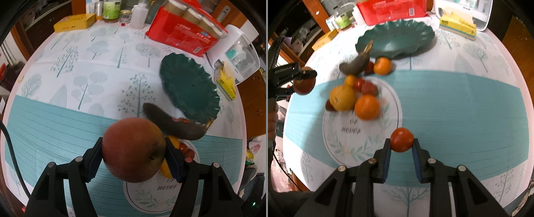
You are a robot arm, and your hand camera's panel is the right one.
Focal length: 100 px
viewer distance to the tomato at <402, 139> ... 11.0 cm
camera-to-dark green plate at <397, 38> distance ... 24.8 cm
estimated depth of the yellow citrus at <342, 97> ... 16.5 cm
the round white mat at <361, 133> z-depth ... 18.5 cm
